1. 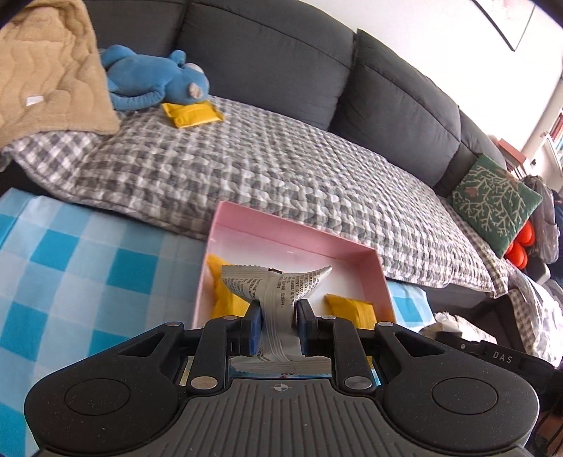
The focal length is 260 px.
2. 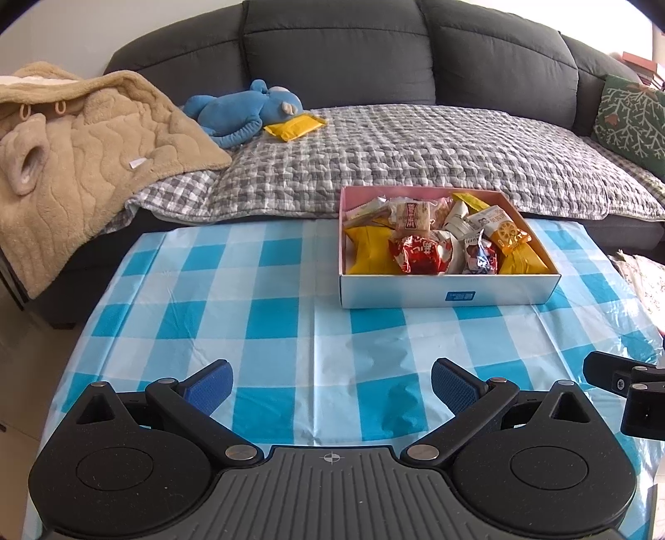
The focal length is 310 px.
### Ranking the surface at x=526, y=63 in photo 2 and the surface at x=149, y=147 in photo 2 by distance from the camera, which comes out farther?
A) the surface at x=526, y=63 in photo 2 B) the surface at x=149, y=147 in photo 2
A)

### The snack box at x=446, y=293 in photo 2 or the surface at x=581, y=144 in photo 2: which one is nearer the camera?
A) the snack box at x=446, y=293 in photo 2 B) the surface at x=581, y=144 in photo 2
A)

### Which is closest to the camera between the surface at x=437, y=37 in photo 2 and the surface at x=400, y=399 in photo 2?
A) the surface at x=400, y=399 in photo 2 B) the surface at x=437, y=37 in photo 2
A)

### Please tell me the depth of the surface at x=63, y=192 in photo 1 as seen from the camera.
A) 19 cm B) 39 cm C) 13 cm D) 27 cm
D)

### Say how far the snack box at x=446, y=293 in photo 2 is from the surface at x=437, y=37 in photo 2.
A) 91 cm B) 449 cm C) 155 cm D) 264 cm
A)

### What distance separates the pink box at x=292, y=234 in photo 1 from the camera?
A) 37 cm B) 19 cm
A)

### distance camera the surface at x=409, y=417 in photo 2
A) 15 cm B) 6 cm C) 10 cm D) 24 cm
D)

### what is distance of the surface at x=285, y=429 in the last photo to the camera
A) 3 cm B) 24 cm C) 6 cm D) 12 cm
B)

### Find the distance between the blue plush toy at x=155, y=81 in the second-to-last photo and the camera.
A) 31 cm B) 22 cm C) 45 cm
C)

